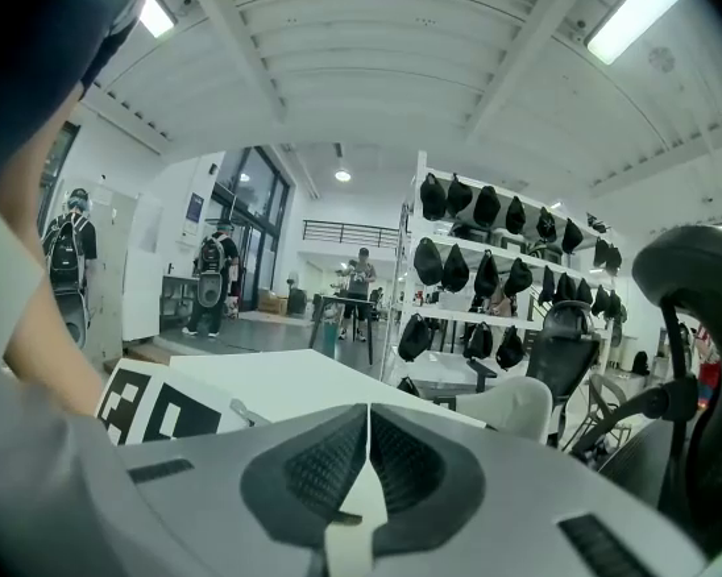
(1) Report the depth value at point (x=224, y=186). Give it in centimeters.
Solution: Depth: 362.9 cm.
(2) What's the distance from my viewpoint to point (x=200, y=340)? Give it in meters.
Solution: It's roughly 2.161 m from the lens.
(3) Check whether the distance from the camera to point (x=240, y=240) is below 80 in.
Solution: No.
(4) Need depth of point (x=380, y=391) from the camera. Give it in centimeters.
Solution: 57.5 cm from the camera.
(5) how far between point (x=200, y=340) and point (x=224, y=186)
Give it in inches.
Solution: Roughly 131.9 in in a straight line.
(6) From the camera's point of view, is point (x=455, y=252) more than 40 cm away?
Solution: Yes.
